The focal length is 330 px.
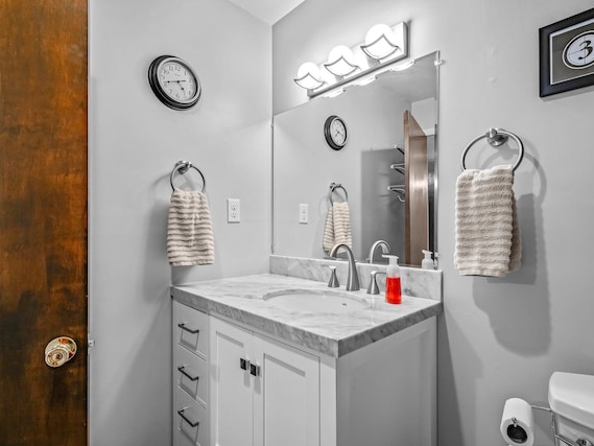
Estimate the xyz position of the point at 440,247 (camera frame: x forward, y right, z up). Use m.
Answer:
(1.25, 0.55, -0.09)

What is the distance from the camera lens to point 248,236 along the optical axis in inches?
75.5

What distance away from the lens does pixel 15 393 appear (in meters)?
0.80

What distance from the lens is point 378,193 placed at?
146 centimetres

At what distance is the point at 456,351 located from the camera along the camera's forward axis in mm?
1195

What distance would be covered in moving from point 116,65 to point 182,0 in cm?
51

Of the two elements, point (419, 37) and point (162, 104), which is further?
point (162, 104)

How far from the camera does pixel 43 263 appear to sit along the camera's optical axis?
2.72 ft

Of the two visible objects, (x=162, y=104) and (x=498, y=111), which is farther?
(x=162, y=104)

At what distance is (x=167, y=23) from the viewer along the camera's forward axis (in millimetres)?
1608

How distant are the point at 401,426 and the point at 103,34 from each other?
1918 millimetres

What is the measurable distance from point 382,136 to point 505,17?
0.57m

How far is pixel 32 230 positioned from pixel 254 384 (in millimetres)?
793

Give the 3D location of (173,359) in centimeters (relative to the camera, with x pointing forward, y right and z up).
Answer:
(160, -59, -66)

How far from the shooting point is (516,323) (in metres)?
1.05

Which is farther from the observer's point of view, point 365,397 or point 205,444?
point 205,444

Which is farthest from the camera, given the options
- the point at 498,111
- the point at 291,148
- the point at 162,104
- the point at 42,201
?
the point at 291,148

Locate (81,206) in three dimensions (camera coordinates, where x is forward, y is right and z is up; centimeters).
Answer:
(88, -57, 4)

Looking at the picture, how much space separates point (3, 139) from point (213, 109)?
1.08 m

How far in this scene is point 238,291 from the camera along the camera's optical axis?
1.46 metres

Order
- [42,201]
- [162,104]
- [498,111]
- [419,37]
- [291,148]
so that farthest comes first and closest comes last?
[291,148], [162,104], [419,37], [498,111], [42,201]

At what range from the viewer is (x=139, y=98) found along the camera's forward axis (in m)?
1.52

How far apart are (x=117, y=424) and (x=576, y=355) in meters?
1.75
